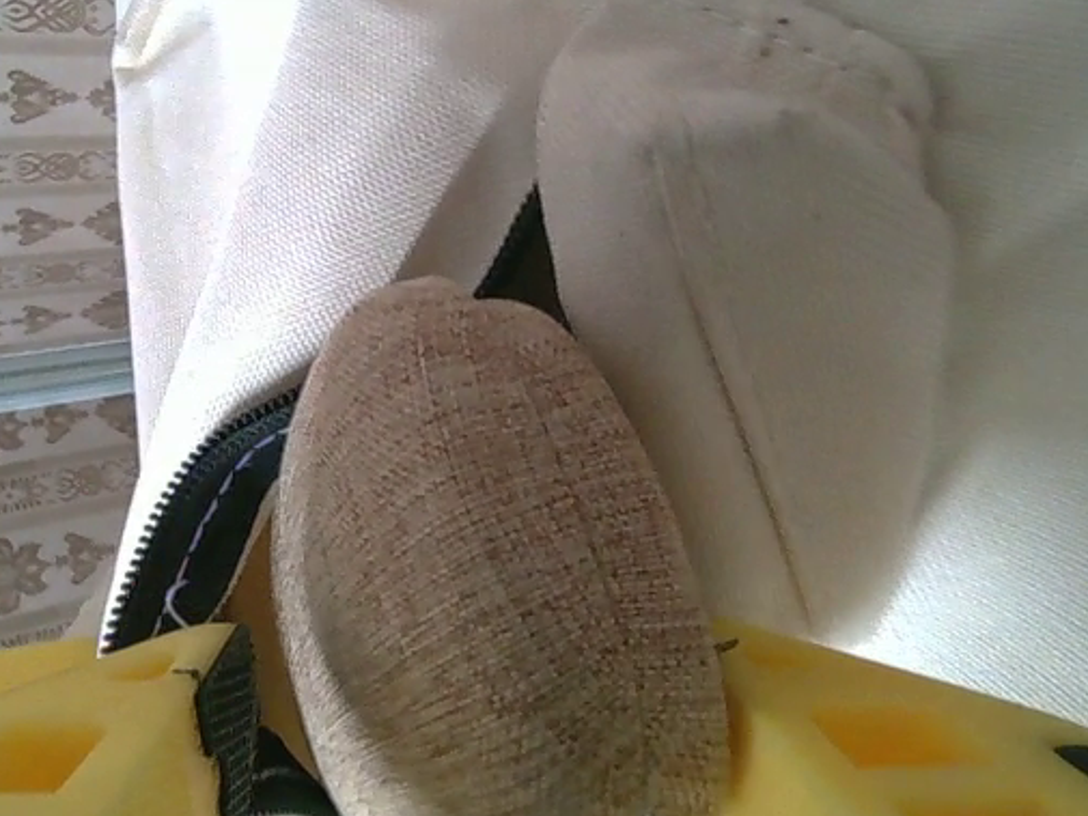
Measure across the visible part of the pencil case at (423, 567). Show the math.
Actual size ≈ 3.8 cm
Edge pixels: (274, 567), (690, 567)
Size in the image = 690 - 274 = 416 px
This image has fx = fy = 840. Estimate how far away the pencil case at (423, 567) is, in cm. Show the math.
Depth = focal length * actual size / size in the image = 840 * 3.8 / 416 = 7.7 cm
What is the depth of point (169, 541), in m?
0.111
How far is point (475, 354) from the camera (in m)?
0.078
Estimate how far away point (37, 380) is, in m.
0.802
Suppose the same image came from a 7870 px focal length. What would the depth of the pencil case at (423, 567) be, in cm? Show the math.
Depth = focal length * actual size / size in the image = 7870 * 3.8 / 416 = 71.9 cm
